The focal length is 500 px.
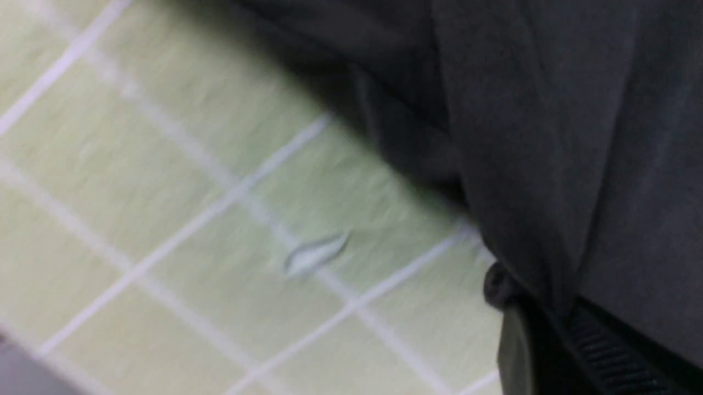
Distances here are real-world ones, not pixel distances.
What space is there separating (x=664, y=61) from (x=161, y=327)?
0.151 metres

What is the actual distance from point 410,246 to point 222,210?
0.169 ft

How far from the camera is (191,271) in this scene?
0.455 feet

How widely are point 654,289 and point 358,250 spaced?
0.085 metres

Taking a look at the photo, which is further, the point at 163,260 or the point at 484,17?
the point at 163,260

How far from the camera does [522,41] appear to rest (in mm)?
117

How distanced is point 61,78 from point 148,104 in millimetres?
20

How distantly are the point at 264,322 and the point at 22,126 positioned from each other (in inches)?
3.15

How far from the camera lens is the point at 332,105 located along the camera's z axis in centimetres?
12.1

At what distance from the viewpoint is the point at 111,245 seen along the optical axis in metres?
0.135

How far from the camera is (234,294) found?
14.2 cm

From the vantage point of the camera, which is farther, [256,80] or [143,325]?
[143,325]

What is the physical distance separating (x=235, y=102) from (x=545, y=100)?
0.075 meters

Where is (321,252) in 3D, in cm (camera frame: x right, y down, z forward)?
(-1.1, 1.3, 13.7)

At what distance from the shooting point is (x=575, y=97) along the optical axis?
4.85 inches

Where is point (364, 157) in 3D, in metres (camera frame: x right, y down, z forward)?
(0.001, -0.012, 0.126)

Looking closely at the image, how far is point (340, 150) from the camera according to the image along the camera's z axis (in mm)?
126

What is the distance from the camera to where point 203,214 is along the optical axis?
0.132m

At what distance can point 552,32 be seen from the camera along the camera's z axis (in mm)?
117

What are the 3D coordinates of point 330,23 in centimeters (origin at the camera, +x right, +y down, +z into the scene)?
(-0.7, -4.2, 11.5)
